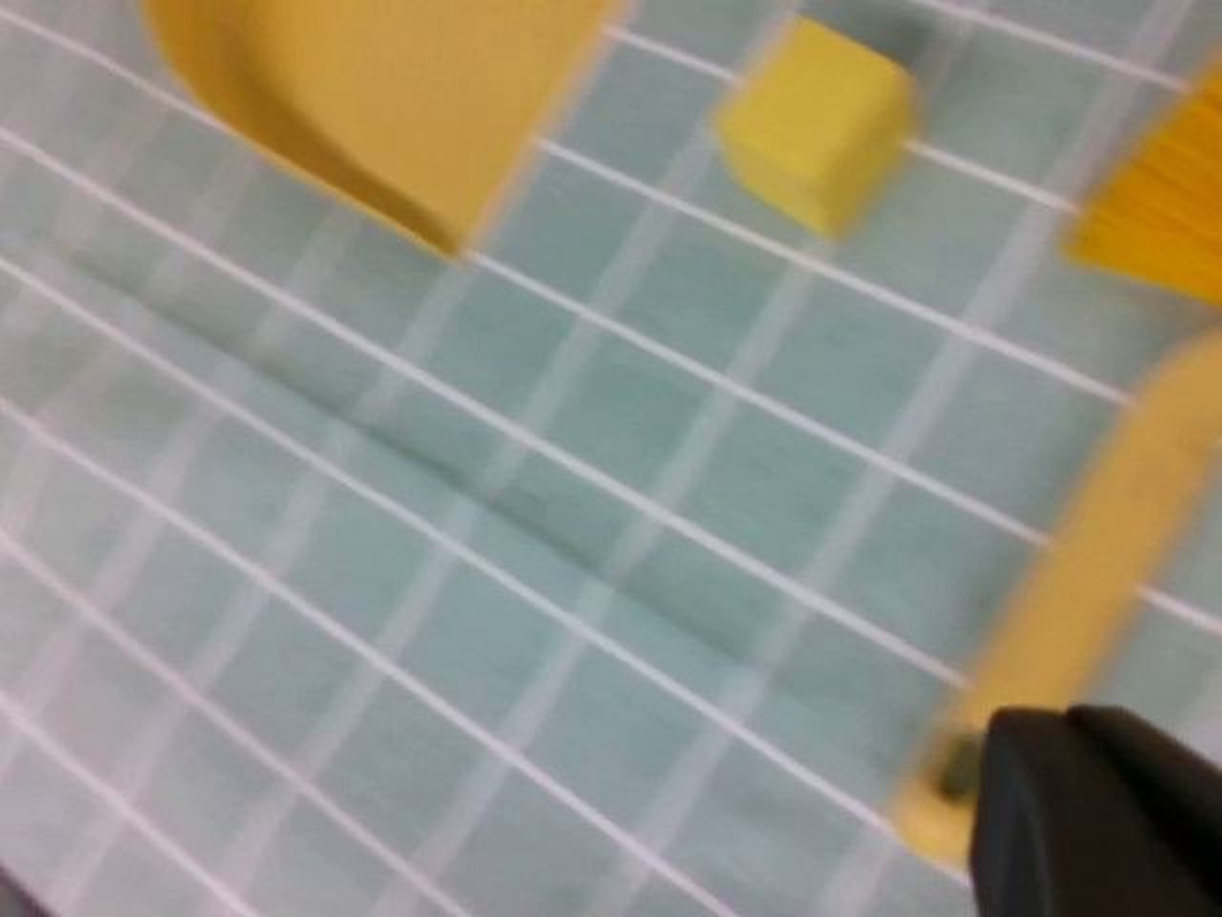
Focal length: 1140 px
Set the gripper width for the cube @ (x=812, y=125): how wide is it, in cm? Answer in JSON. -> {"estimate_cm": 4.4}
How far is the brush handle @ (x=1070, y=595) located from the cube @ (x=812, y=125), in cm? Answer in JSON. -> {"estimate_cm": 12.6}
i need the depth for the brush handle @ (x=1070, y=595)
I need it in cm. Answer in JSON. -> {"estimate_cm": 25.8}
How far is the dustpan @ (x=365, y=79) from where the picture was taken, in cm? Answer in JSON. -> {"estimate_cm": 37.1}
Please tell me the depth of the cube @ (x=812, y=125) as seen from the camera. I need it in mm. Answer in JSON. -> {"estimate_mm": 282}
